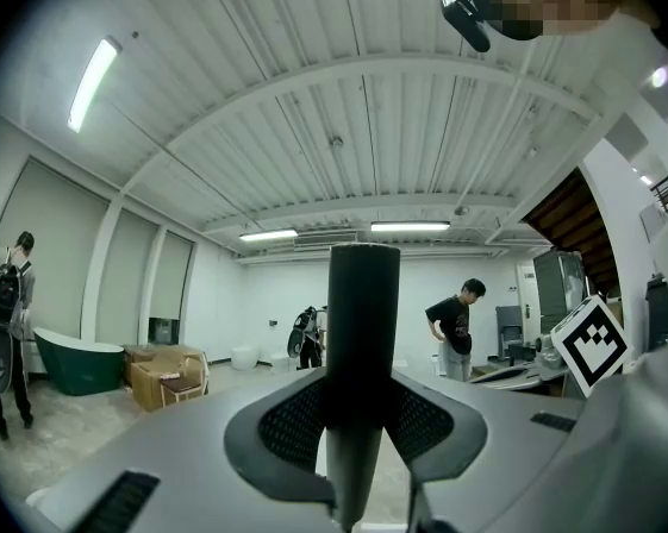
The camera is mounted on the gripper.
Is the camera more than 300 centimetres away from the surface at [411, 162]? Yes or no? no
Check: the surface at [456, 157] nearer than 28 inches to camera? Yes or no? no
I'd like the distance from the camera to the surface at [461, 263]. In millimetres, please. 3356 millimetres
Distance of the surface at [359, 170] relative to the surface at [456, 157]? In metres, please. 1.18 metres
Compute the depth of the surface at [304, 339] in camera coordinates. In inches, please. 109 inches
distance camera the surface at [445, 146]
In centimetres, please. 154 centimetres
